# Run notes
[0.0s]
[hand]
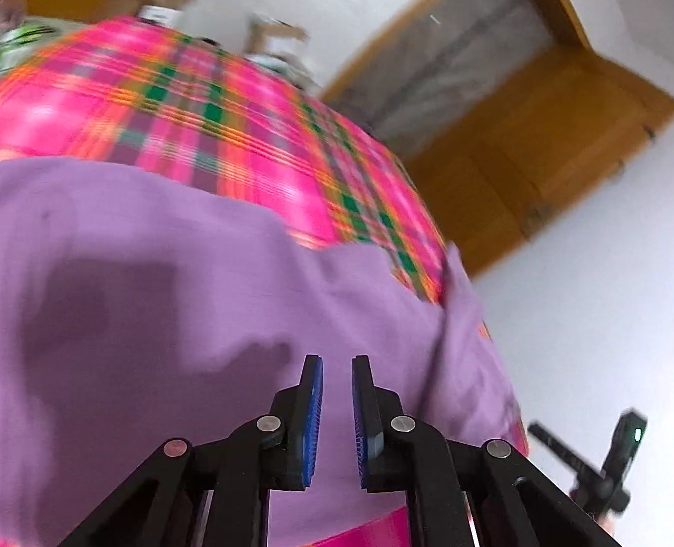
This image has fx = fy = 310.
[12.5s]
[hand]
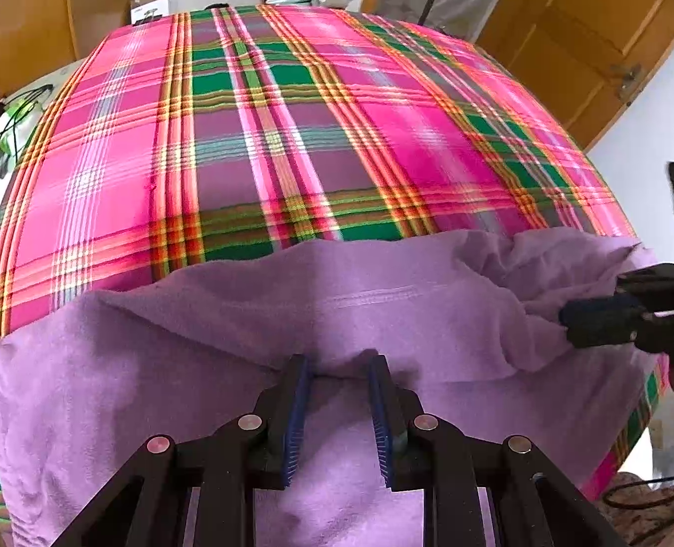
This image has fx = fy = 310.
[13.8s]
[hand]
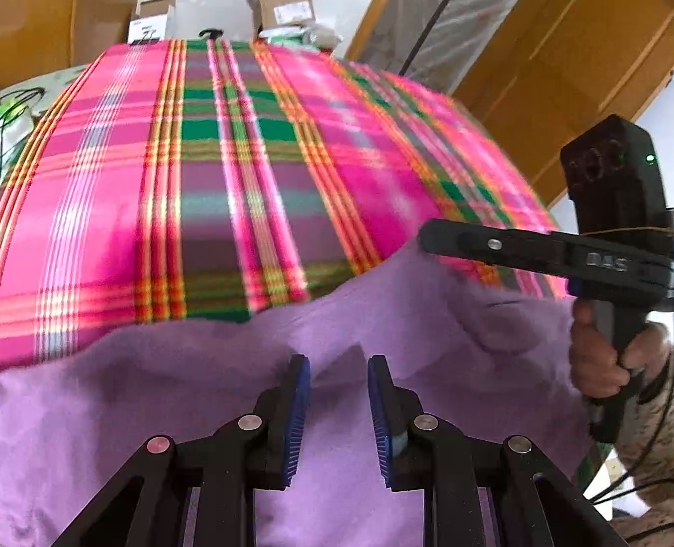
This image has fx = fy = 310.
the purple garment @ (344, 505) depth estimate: 12.2 centimeters
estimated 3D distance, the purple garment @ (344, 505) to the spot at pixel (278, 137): 29.5 centimeters
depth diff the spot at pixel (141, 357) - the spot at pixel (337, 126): -19.8 centimeters
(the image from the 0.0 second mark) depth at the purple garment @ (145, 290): 12.4 centimeters
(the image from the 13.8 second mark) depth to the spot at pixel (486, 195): 36.8 centimeters
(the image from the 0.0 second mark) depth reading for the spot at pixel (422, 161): 184.2 centimeters
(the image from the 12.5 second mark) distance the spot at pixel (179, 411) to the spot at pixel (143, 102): 24.9 centimeters
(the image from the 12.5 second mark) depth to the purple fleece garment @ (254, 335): 12.1 centimeters
